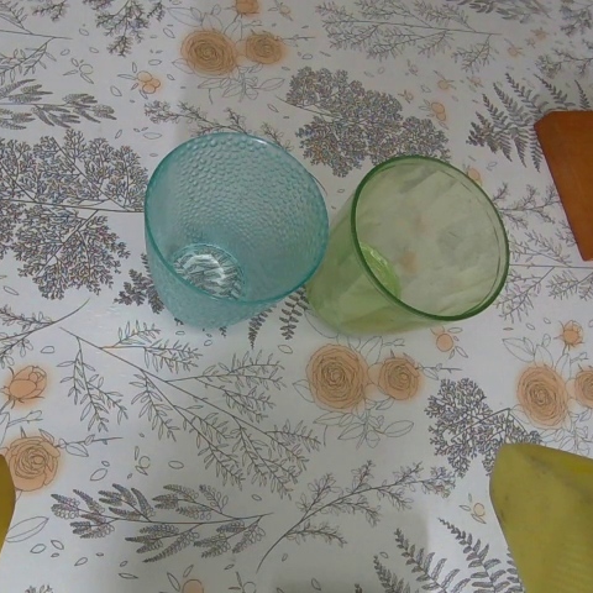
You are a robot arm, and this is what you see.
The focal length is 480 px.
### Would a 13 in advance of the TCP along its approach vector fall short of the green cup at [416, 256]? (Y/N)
N

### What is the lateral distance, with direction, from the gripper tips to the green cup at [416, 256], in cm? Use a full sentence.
The lateral move that lines the hand up with the green cup at [416, 256] is 10.2 cm to the right.

